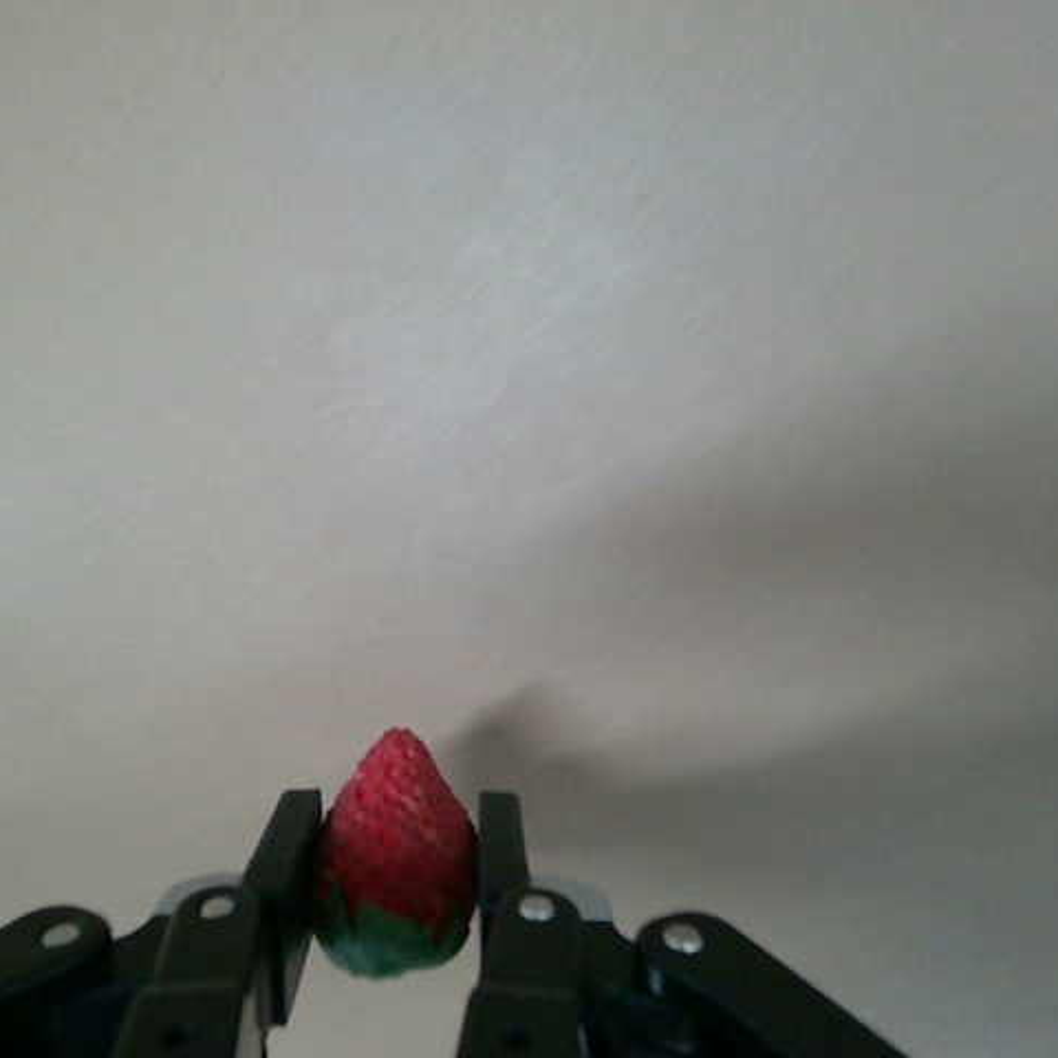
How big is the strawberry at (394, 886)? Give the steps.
Physical size ≈ 3.9 cm
Edges: (394, 730), (394, 975)
Size in the image = 975 - 730 = 245 px
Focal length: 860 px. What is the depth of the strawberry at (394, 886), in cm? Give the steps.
Depth = focal length × physical size / size in the image = 860 × 3.9 / 245 = 13.7 cm
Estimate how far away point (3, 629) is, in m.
0.23
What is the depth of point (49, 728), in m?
0.23
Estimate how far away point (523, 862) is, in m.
0.13
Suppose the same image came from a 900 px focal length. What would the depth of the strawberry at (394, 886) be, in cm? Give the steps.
Depth = focal length × physical size / size in the image = 900 × 3.9 / 245 = 14.3 cm
